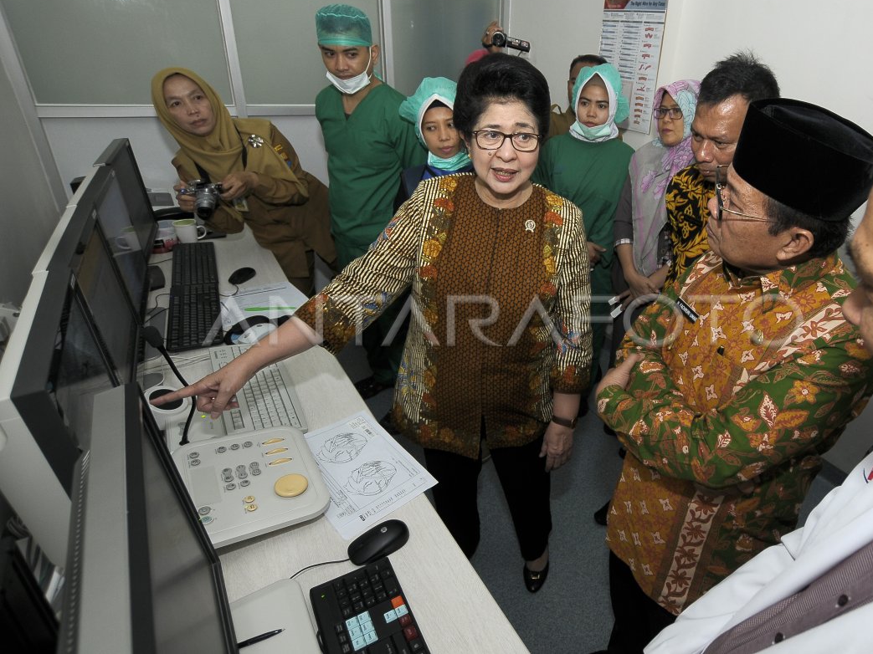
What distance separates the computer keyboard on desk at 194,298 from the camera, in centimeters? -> 160.9 cm
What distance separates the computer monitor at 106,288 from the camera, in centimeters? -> 113.4 cm
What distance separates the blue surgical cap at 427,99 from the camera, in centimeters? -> 189.2 cm
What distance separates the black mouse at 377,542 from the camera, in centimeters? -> 89.9 cm
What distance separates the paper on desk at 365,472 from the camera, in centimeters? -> 103.7 cm
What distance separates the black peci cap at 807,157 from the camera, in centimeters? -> 88.2 cm
